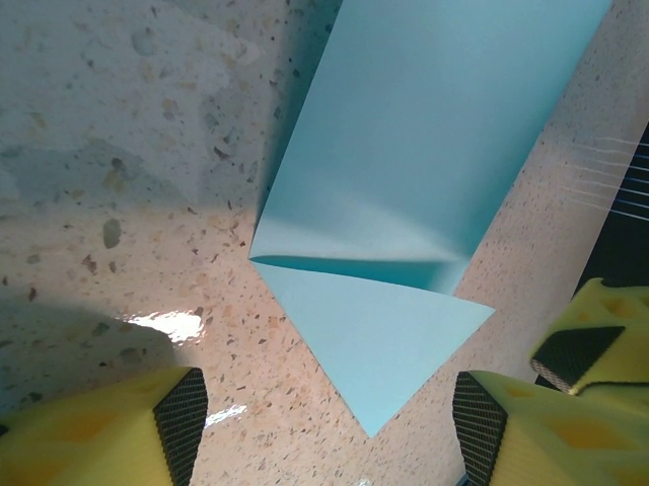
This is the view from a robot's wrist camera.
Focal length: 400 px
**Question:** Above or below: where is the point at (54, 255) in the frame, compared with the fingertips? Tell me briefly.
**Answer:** The point at (54, 255) appears above the fingertips in the frame.

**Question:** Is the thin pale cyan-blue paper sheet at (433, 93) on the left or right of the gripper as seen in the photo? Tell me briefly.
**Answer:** Right, as far as I can tell.

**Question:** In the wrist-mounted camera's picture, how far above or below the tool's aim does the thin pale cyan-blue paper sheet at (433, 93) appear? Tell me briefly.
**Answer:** A correction of 58 millimetres up.

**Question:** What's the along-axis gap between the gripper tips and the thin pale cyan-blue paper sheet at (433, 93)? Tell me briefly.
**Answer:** Estimated 67 millimetres.

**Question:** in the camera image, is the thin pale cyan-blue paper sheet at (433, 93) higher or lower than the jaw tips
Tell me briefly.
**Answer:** The thin pale cyan-blue paper sheet at (433, 93) is higher in the camera image.

